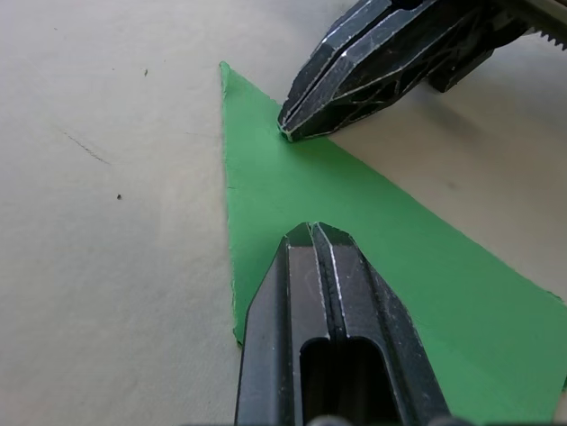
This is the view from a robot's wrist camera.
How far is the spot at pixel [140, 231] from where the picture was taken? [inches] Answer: 4
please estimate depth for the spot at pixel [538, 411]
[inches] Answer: 4
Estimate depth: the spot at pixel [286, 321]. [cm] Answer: 6
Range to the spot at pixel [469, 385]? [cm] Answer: 9
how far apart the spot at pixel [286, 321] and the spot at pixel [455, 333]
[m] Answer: 0.06
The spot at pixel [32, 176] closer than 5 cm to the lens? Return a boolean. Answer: False
